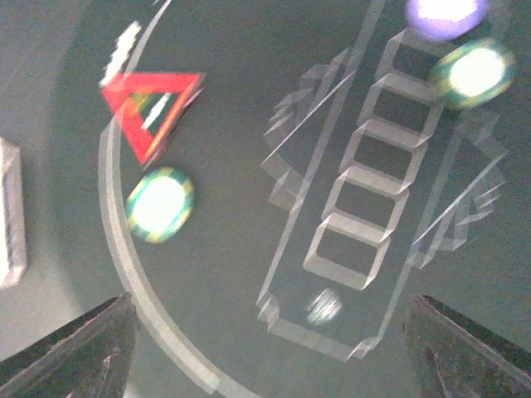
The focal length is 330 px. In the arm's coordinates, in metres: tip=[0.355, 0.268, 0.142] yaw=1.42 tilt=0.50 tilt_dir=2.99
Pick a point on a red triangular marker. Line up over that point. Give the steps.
Red triangular marker: pixel (117, 93)
Where the gripper would land: (270, 256)
Offset right in the picture ≈ -0.108 m
Offset up in the picture ≈ 0.115 m
Picture right, in the arm's axes = (cos(yaw), sin(yaw)) = (cos(1.42), sin(1.42)) = (0.150, 0.989)
Picture up, in the arm's axes = (-sin(yaw), cos(yaw)) = (-0.989, 0.150)
Move = offset right × picture right + offset up × picture up = -0.108 × (0.150, 0.989) + 0.115 × (-0.989, 0.150) = (-0.130, -0.090) m
Target = tip + move = (0.355, 0.268) + (-0.130, -0.090) = (0.225, 0.178) m
Length of the move = √((-0.130)² + (-0.090)²) = 0.158 m
Lined up before the move (within 0.02 m)? 0.158 ≥ 0.02, so no
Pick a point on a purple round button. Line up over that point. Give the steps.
Purple round button: pixel (441, 20)
Where the gripper would land: (270, 256)
Offset right in the picture ≈ 0.121 m
Offset up in the picture ≈ 0.164 m
Picture right, in the arm's axes = (cos(yaw), sin(yaw)) = (cos(1.42), sin(1.42)) = (0.150, 0.989)
Picture up, in the arm's axes = (-sin(yaw), cos(yaw)) = (-0.989, 0.150)
Move = offset right × picture right + offset up × picture up = 0.121 × (0.150, 0.989) + 0.164 × (-0.989, 0.150) = (-0.144, 0.144) m
Target = tip + move = (0.355, 0.268) + (-0.144, 0.144) = (0.211, 0.412) m
Length of the move = √((-0.144)² + 0.144²) = 0.204 m
Lined up before the move (within 0.02 m)? 0.204 ≥ 0.02, so no
